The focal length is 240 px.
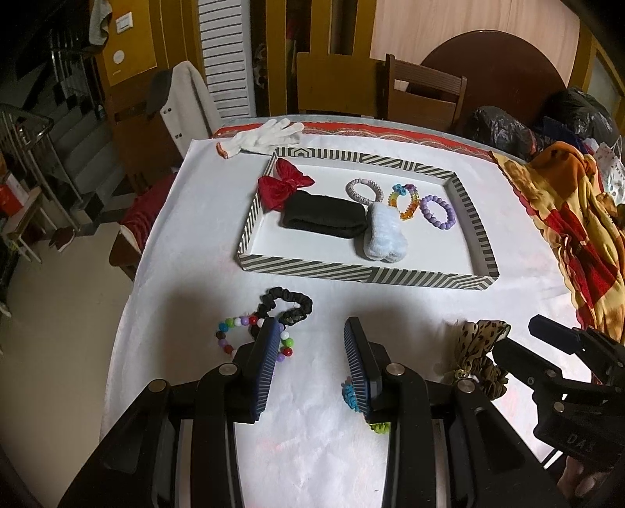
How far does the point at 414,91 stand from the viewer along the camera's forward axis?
0.882m

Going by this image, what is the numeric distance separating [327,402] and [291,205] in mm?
235

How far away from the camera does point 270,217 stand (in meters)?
0.329

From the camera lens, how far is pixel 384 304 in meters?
0.264

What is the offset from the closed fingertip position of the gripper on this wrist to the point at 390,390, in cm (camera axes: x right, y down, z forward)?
(2.7, 1.0, -5.8)

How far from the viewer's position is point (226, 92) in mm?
823

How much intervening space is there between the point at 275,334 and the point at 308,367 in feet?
0.439

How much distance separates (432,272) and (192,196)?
14.81 inches

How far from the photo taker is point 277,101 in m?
0.895

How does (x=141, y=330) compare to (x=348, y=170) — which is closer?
(x=141, y=330)

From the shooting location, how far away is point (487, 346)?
0.193 metres

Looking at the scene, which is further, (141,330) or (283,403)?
(141,330)

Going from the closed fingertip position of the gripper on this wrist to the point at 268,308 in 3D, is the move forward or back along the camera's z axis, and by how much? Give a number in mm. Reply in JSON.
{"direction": "forward", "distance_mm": 120}

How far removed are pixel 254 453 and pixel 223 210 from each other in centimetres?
32.0

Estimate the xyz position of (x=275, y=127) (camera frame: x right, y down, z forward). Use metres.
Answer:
(-0.085, -0.304, 0.478)

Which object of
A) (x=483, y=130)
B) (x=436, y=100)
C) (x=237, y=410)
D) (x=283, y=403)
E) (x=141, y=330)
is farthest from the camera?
(x=436, y=100)

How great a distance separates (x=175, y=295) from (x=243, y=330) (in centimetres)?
10.3

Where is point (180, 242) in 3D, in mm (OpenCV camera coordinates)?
(-189, -29, 304)

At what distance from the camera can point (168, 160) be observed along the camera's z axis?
83.9cm

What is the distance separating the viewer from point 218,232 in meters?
0.315

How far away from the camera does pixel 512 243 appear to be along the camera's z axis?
33.2cm

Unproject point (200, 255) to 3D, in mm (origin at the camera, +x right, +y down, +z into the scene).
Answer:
(-148, -9, 293)

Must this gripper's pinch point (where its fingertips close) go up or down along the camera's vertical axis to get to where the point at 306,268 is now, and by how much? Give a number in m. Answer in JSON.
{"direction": "up", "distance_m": 0.029}

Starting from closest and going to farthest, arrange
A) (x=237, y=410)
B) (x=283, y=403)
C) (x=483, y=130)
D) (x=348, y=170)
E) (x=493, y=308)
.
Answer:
(x=237, y=410)
(x=283, y=403)
(x=493, y=308)
(x=348, y=170)
(x=483, y=130)

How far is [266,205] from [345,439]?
11.38 inches

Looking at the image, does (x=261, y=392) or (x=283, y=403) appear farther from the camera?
(x=283, y=403)

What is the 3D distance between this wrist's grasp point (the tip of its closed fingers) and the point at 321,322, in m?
0.124
